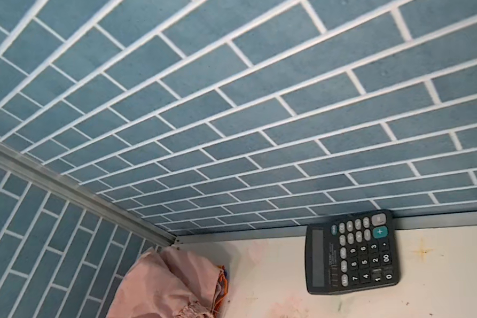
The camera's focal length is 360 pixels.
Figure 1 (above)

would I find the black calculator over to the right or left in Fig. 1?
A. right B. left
A

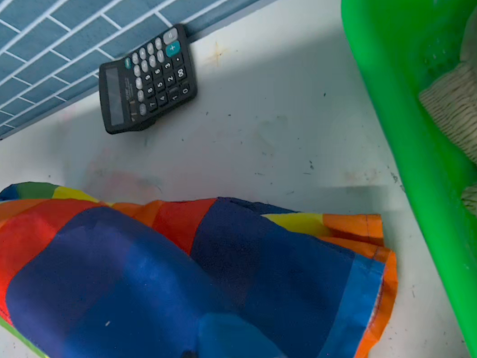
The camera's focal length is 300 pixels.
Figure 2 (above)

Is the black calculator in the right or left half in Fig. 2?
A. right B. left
B

